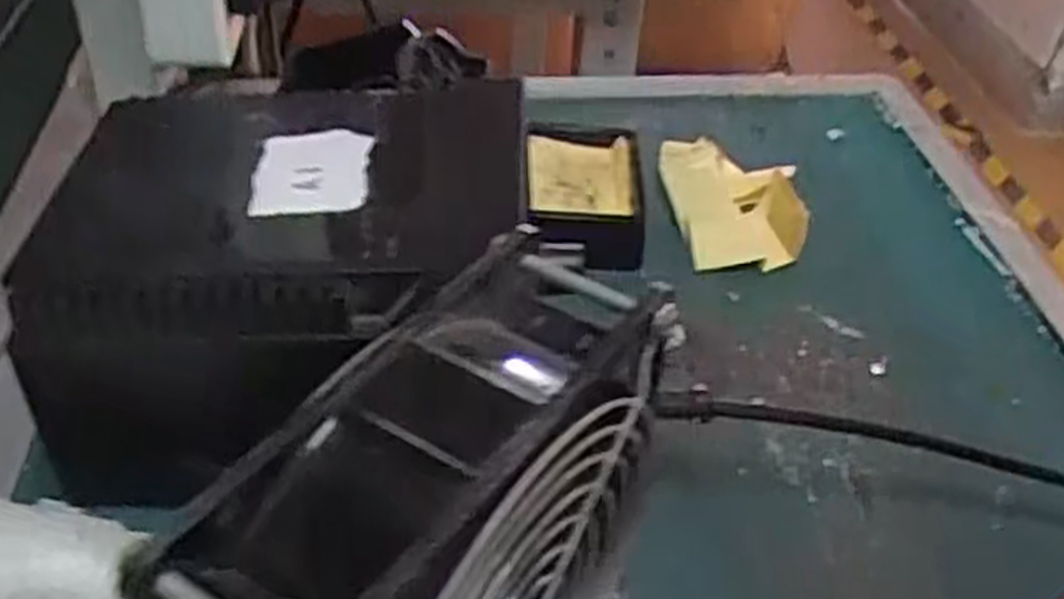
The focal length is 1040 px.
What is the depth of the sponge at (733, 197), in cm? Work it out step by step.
Opposite edges: (670, 204), (806, 204)
Real span ~ 5.8 cm
Apparent span = 806 - 670 = 136 px
Distance = focal length * real span / apparent span = 1040 * 5.8 / 136 = 44.4 cm
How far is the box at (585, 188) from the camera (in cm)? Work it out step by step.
Opposite edges: (591, 129), (591, 268)
Real span ~ 5.8 cm
Apparent span = 268 - 129 = 139 px
Distance = focal length * real span / apparent span = 1040 * 5.8 / 139 = 43.4 cm
